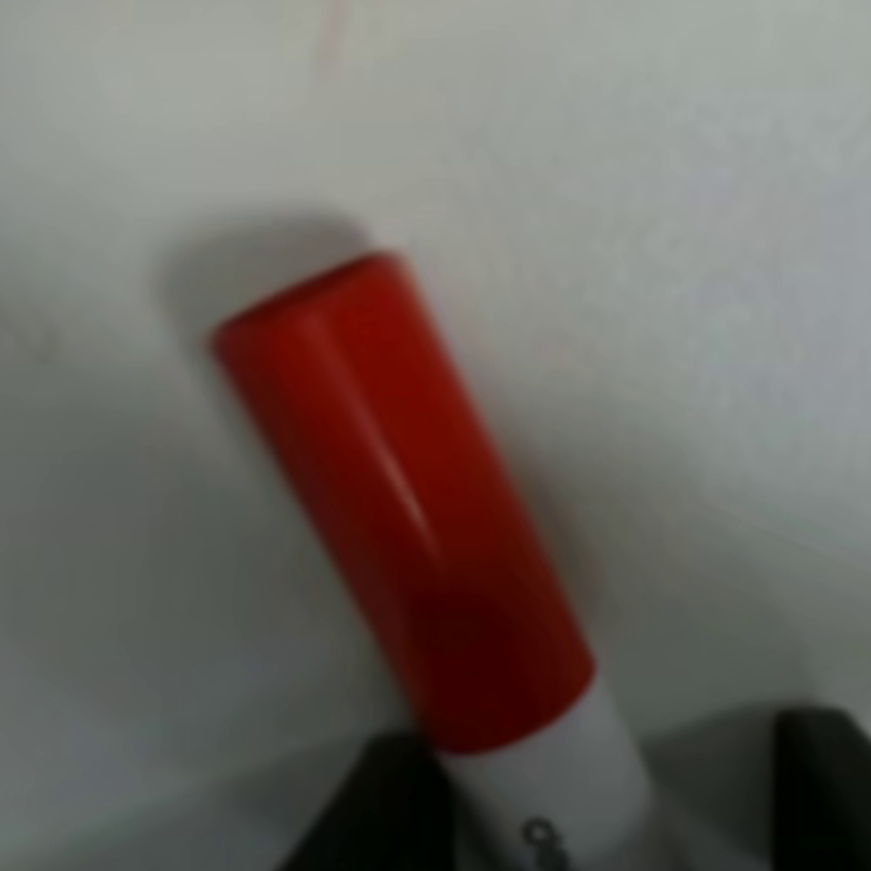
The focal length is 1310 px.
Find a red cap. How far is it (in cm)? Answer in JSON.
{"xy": [345, 380], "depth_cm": 9.6}
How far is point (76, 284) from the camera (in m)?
0.106
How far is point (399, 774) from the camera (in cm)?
10.4
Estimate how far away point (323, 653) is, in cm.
11.7
